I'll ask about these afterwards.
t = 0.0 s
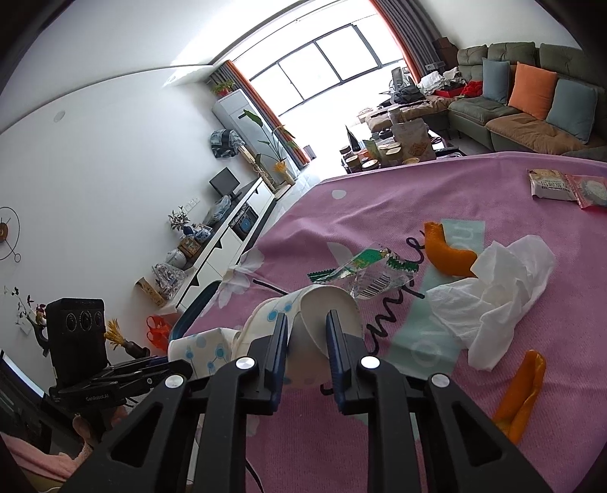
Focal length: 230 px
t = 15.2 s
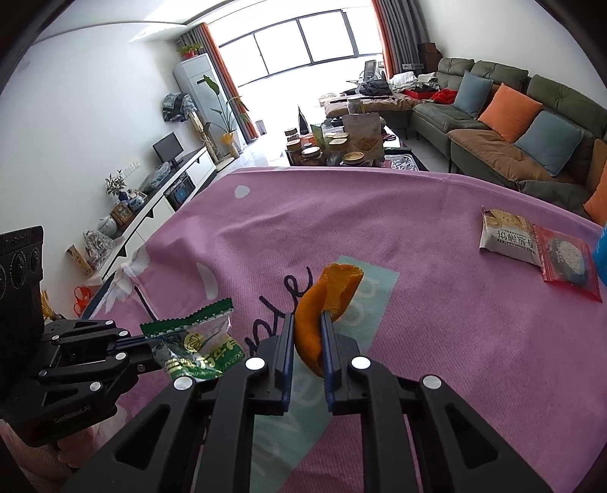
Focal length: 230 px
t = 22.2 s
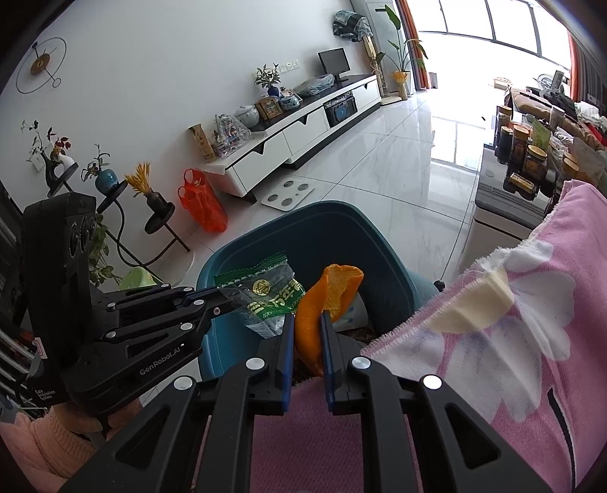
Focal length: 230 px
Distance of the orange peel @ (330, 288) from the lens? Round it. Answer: 13 cm
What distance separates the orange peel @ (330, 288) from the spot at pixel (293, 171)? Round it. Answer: 165 cm
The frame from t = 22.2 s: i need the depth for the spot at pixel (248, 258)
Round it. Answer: 28 cm
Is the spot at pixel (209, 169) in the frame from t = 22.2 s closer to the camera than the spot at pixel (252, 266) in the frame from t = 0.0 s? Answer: No
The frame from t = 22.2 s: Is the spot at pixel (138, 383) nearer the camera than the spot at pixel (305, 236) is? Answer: Yes
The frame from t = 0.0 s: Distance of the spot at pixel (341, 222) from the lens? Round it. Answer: 27 cm
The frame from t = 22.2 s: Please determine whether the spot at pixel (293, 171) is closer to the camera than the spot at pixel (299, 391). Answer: No
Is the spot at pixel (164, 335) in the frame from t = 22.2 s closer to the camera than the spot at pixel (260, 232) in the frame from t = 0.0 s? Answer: Yes
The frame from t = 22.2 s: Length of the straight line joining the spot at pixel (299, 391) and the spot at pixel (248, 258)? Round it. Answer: 20 cm
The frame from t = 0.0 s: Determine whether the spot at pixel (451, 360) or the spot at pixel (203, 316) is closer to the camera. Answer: The spot at pixel (451, 360)
